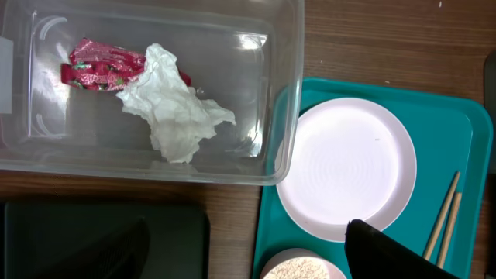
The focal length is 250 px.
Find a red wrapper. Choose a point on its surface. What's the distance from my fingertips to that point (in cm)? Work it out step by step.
Where the fingertips would meet: pixel (246, 229), depth ≈ 9.5 cm
Red wrapper: pixel (107, 66), depth ≈ 26.8 cm
Forward = object depth - fingertip depth = 26.8 - 9.5 = 17.3 cm
Right of the fingertips ≈ -15.1 cm
Down from the fingertips ≈ -11.3 cm
Straight-line distance = √(forward² + right² + down²) = √(17.3² + (-15.1)² + (-11.3)²) = 25.6 cm
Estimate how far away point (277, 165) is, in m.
0.24
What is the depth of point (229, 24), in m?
0.31
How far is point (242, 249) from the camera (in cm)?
34.0
